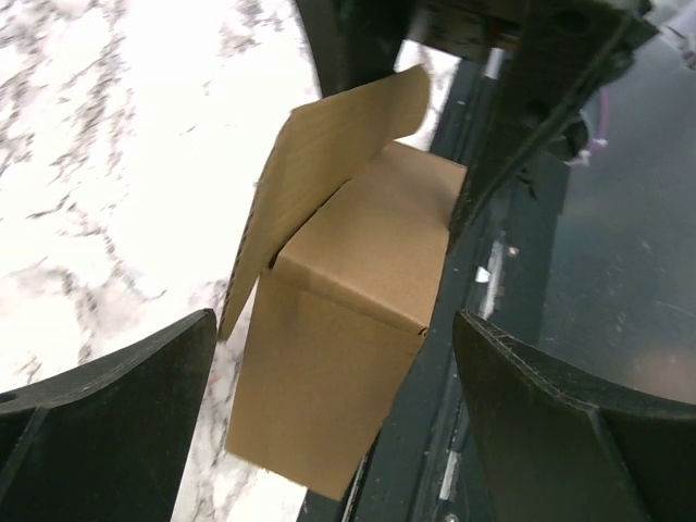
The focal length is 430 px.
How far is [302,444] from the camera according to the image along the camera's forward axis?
0.16m

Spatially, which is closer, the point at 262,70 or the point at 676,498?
the point at 676,498

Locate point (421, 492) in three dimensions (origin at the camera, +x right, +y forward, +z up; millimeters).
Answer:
(53, 319, -171)

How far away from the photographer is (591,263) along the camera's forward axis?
0.44 metres

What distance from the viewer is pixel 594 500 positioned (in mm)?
67

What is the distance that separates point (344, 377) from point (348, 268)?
0.04m

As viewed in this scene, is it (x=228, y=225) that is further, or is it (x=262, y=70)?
(x=262, y=70)

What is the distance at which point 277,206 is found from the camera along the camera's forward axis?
0.359ft

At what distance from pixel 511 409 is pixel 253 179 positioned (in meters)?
0.29

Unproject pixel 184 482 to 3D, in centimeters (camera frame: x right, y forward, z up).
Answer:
(-10.7, 27.0, -13.8)

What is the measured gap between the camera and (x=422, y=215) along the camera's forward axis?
0.575 feet

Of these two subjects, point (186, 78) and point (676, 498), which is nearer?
point (676, 498)

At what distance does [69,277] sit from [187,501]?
16.5 cm

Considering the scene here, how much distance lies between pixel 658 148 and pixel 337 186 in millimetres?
558

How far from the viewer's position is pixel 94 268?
0.29m

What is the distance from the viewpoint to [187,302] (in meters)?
0.30

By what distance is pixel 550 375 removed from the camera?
8.7 centimetres

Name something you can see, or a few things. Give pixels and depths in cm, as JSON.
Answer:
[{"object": "paper box", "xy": [348, 325], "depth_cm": 12.6}]
